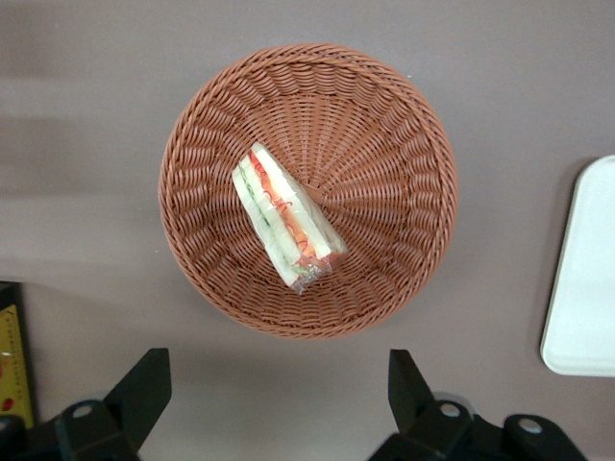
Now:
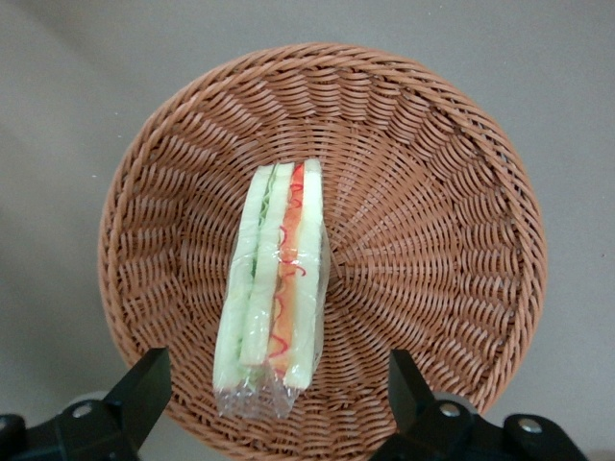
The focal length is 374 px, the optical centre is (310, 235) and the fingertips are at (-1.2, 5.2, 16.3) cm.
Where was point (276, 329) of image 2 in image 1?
[297, 239]
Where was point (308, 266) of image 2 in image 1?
[291, 198]
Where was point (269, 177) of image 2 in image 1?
[240, 172]
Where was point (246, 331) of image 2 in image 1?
[283, 250]
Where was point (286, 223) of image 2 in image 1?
[265, 187]
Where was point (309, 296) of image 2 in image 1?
[300, 211]
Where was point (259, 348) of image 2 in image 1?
[295, 252]
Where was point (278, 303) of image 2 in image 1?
[289, 227]
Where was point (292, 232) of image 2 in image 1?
[271, 189]
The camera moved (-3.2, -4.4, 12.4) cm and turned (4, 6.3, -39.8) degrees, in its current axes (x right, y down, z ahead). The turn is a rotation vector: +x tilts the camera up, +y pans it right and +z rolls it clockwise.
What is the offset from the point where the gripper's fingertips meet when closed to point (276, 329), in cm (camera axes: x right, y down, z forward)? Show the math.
Match in image 1: (297, 239)
Lens distortion: small
Without the rotation = (297, 239) rotated by (-4, -6.3, 39.8) degrees = (250, 240)
Disparity in y = 240 - 329 = -89 px
Pixels from centre = 240 - 235 = 5 px
Depth = (focal length * move down - pixels from centre * move ahead) / disparity = (374 * (-4.4) - 5 * 12.4) / (-89) = (-1645.6 - 62) / (-89) = -1707.6 / (-89) = 19.2 cm
Right of the camera = (x - centre x) * depth / focal length = (276 - 310) * 19.2 / 374 = -1.7 cm
Down from the camera = (y - centre y) * depth / focal length = (329 - 235) * 19.2 / 374 = 4.8 cm
Offset = (right, down, depth) - fingertips = (-1.7, 4.8, 19.2) - (-1.2, 5.2, 16.3) = (-0.5, -0.4, 2.9) cm
If I closed now, would that point be between the fingertips? no
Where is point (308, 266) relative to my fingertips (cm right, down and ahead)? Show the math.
Match in image 1: (291, 198)
Lens distortion: small
Without the rotation = (291, 198) rotated by (-4, -6.3, 39.8) degrees = (272, 205)
Disparity in y = 205 - 266 = -61 px
Pixels from centre = 205 - 235 = -30 px
Depth = (focal length * move down - pixels from centre * move ahead) / disparity = (374 * (-4.4) - (-30) * 12.4) / (-61) = (-1645.6 - (-372)) / (-61) = -1273.6 / (-61) = 20.9 cm
Right of the camera = (x - centre x) * depth / focal length = (308 - 310) * 20.9 / 374 = -0.1 cm
Down from the camera = (y - centre y) * depth / focal length = (266 - 235) * 20.9 / 374 = 1.7 cm
Offset = (right, down, depth) - fingertips = (-0.1, 1.7, 20.9) - (-1.2, 5.2, 16.3) = (1.1, -3.5, 4.6) cm
If I closed now, would that point be between the fingertips? no
